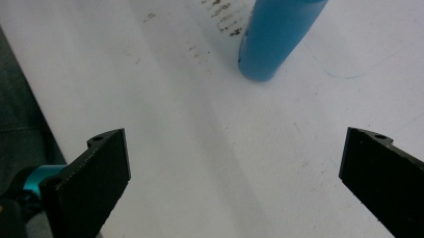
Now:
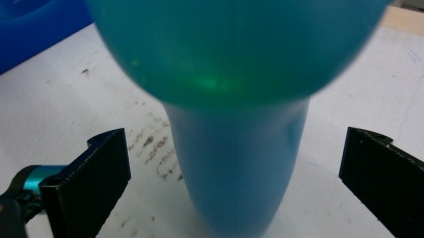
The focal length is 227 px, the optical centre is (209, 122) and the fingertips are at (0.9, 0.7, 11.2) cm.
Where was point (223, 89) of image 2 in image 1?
out of view
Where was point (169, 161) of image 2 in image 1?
[228, 21]
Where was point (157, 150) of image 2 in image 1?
[221, 10]
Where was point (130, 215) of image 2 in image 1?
[196, 45]
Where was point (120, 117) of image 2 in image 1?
out of view
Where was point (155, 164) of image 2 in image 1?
[217, 20]
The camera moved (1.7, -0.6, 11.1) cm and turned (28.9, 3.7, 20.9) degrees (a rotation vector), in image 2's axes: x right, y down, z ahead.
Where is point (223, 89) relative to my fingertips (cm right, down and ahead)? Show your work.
In image 1: out of view, so can't triangulate
Depth ≈ 13.8 cm
Right of the camera = (x − centre x) × depth ÷ focal length = (223 − 209) × 13.8 ÷ 227 = 0.9 cm
Down from the camera = (y − centre y) × depth ÷ focal length = (89 − 122) × 13.8 ÷ 227 = -2.0 cm
Offset = (right, down, depth) − fingertips = (0.9, -2.0, 13.8) − (0.9, 0.7, 11.2) = (0.0, -2.7, 2.6) cm
Between the fingers? no
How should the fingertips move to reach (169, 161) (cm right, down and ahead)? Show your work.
In image 1: (228, 21)
Lens distortion: small
Without the rotation = (228, 21) rotated by (-28.9, -3.7, -20.9) degrees = (198, 142)
Disparity in x = 198 − 169 = 29 px
Pixels from centre = 198 − 209 = -11 px
Depth = (focal length × move right − pixels from centre × move ahead) ÷ disparity = (227 × 1.7 − (-11) × 11.1) ÷ 29 = (385.9 − (-122.1)) ÷ 29 = 508 ÷ 29 = 17.5 cm
Right of the camera = (x − centre x) × depth ÷ focal length = (169 − 209) × 17.5 ÷ 227 = -3.1 cm
Down from the camera = (y − centre y) × depth ÷ focal length = (161 − 122) × 17.5 ÷ 227 = 3.0 cm
Offset = (right, down, depth) − fingertips = (-3.1, 3.0, 17.5) − (0.9, 0.7, 11.2) = (-4.0, 2.3, 6.3) cm
Between the fingers? no
